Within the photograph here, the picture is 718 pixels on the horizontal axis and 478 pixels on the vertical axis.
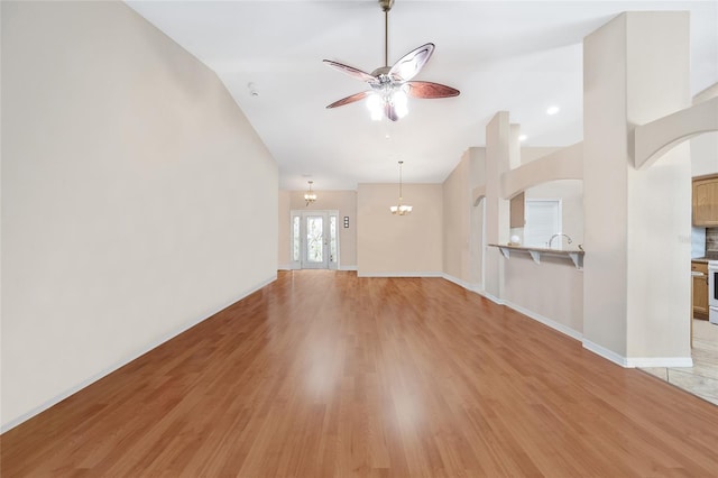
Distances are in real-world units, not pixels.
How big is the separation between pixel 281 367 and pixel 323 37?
11.8 feet

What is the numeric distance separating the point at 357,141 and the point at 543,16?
13.6 feet

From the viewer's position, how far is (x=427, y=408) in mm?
2115

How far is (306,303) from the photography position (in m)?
5.57

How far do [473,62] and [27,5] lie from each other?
433 centimetres

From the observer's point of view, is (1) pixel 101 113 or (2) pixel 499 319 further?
(2) pixel 499 319

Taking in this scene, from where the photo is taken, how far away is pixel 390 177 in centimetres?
916

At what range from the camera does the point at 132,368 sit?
2.79 meters

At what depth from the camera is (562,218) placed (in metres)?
7.46

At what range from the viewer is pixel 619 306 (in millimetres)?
2906

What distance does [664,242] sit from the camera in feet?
9.29

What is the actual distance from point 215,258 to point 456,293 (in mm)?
4746

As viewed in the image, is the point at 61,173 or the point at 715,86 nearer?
the point at 61,173

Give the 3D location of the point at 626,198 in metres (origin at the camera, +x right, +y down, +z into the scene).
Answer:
(2.46, -0.38, 2.84)

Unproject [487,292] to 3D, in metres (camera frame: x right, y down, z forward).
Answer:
(2.53, 1.05, 6.10)

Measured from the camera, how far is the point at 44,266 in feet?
7.03

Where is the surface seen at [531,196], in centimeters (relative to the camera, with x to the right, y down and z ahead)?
(416, -102, 746)

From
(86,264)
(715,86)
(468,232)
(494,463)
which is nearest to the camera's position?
(494,463)

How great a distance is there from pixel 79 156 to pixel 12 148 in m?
0.46

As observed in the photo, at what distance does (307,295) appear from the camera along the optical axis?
6320 millimetres

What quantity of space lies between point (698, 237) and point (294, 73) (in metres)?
6.66

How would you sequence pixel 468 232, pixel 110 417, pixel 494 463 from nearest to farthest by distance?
pixel 494 463, pixel 110 417, pixel 468 232

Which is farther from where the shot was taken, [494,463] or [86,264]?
[86,264]
